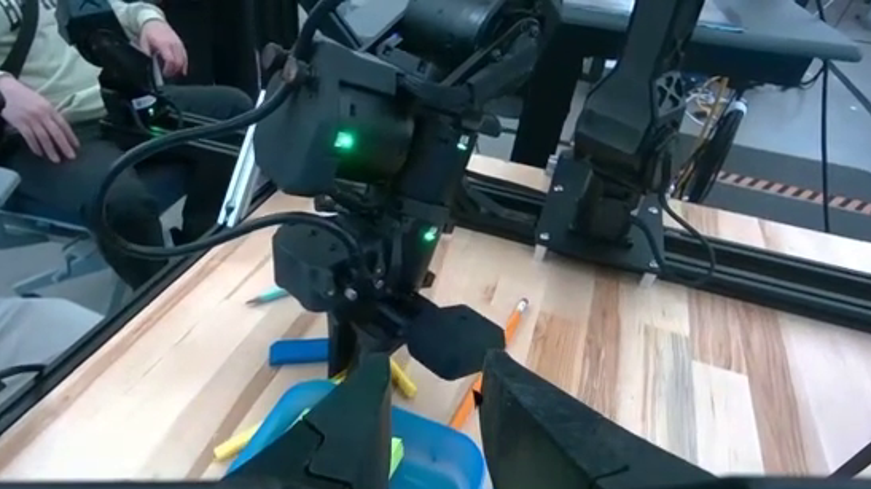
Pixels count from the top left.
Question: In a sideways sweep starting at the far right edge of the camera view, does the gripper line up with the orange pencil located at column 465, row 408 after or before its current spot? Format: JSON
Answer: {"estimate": "before"}

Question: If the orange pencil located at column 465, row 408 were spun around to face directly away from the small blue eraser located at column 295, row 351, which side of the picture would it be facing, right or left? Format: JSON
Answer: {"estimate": "right"}

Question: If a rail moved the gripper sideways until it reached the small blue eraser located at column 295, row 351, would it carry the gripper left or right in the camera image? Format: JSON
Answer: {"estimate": "left"}

